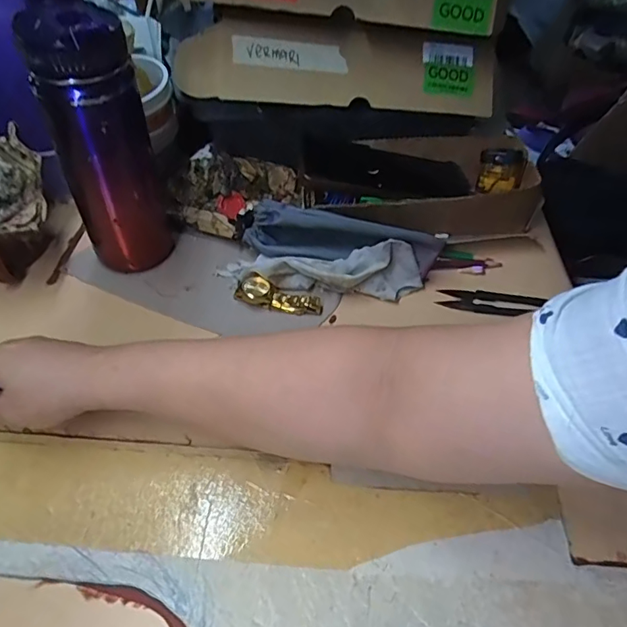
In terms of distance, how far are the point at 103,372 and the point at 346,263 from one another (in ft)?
0.729

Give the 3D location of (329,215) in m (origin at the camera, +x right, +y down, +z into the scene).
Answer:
(0.014, -0.087, 0.441)

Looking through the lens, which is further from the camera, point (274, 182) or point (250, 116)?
point (274, 182)

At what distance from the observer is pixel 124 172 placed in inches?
16.36

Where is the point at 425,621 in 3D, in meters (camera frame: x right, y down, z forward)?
(0.067, 0.183, 0.295)

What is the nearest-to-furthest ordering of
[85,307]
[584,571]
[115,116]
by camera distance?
[584,571], [115,116], [85,307]

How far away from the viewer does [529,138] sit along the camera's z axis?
88.6 centimetres

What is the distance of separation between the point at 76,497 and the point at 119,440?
0.047 m

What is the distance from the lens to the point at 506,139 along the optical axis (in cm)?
50.3

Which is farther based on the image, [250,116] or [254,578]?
[250,116]

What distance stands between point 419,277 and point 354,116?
0.168 metres

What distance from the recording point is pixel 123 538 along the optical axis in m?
0.324

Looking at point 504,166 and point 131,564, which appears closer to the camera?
point 131,564

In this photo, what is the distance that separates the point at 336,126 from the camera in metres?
0.478

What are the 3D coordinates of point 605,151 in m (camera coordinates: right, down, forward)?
(0.382, -0.212, 0.649)

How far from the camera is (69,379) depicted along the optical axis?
1.026 feet

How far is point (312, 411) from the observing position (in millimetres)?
291

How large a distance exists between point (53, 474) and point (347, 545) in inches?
8.28

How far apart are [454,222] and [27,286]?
1.339 ft

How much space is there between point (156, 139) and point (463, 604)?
0.466 m

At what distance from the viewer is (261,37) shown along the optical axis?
1.461 ft

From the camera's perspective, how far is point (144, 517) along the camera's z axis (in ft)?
1.090

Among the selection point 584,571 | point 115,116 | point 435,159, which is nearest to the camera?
point 584,571
